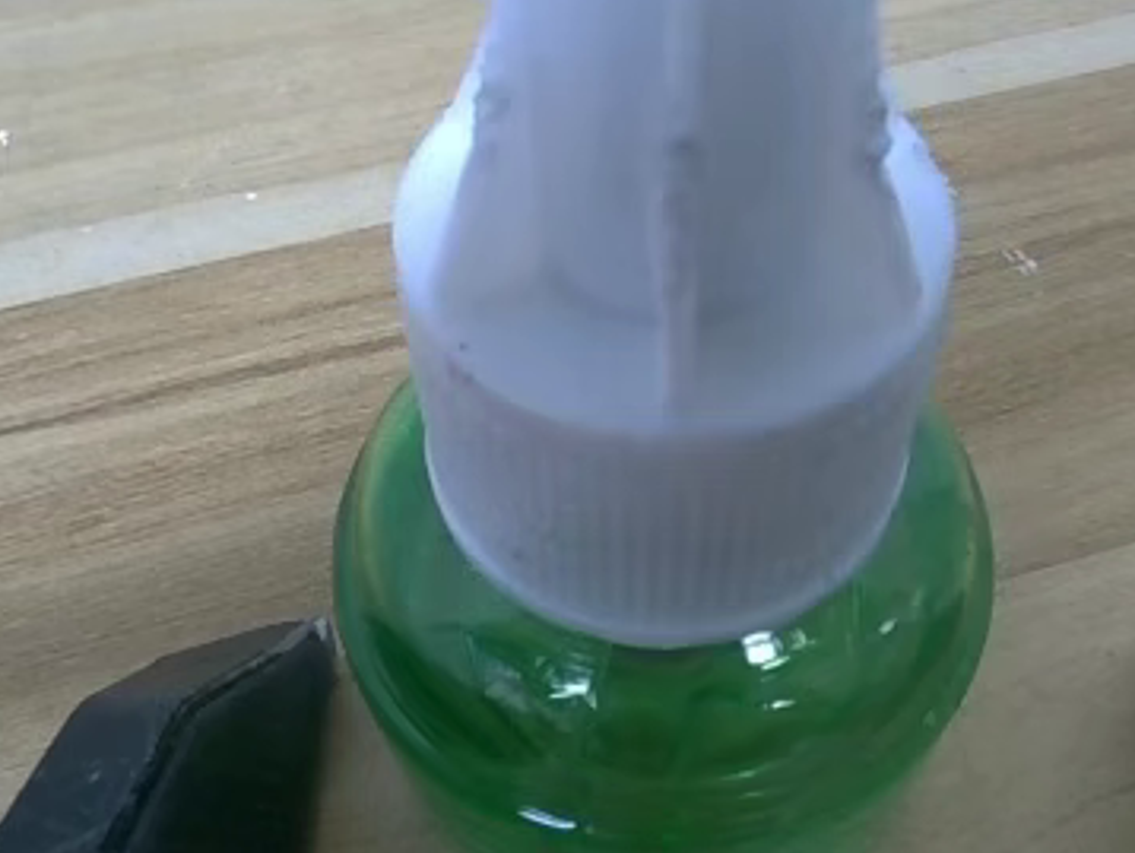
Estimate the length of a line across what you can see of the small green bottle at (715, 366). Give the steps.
Real size ≈ 2.6 cm
Opposite edges: (413, 366), (933, 366)
Size in pixels = 933 − 413 = 520 px
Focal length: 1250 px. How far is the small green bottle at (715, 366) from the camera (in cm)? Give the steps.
Distance = focal length × real size ÷ size in pixels = 1250 × 2.6 ÷ 520 = 6.2 cm
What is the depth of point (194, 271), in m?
0.135
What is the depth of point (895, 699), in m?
0.078
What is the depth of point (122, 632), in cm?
10.9
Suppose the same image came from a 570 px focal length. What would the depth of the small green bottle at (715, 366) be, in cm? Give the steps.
Distance = focal length × real size ÷ size in pixels = 570 × 2.6 ÷ 520 = 2.9 cm
